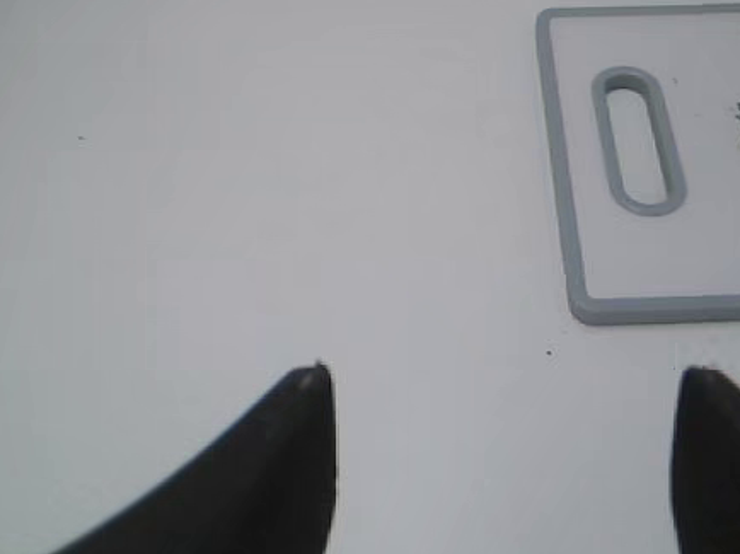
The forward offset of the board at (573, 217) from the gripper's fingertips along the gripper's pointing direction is 0.298 meters.
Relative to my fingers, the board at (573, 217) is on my right.
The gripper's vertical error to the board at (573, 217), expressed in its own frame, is 0.081 meters down.
